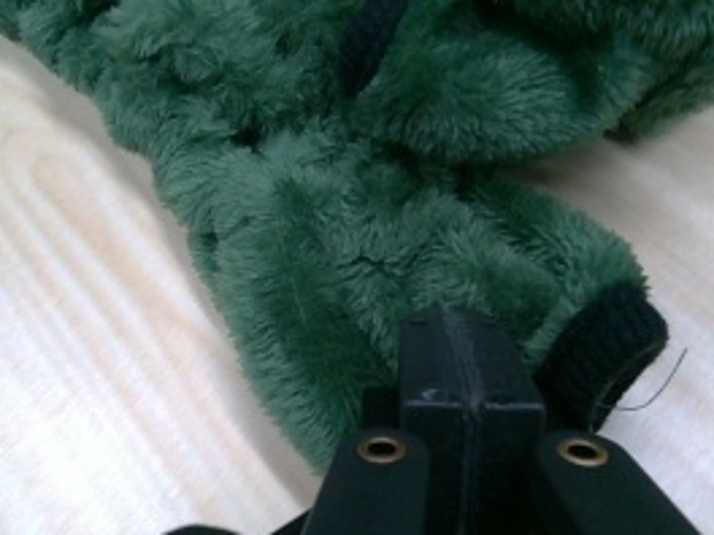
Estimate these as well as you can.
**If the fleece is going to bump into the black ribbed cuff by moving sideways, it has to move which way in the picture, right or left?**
Right

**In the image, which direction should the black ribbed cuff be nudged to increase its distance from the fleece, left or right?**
Right

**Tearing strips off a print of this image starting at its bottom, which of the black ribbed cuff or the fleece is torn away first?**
The black ribbed cuff

